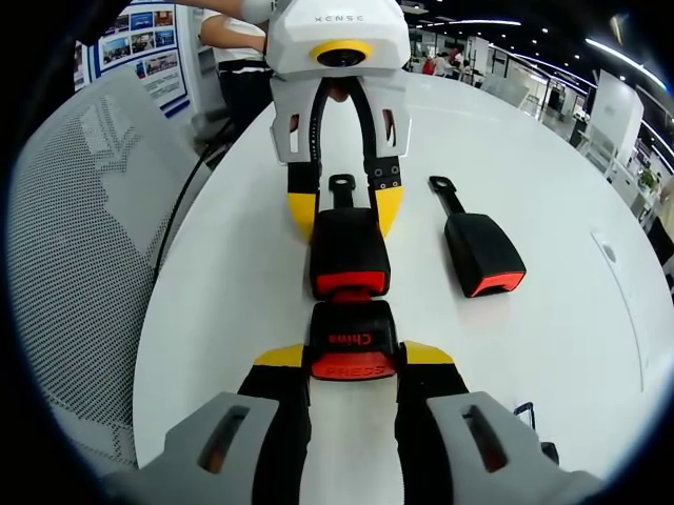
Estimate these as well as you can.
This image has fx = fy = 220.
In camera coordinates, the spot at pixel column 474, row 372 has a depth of eleven centimetres.
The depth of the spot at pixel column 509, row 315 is fourteen centimetres.
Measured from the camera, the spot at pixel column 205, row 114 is one hundred forty-one centimetres away.
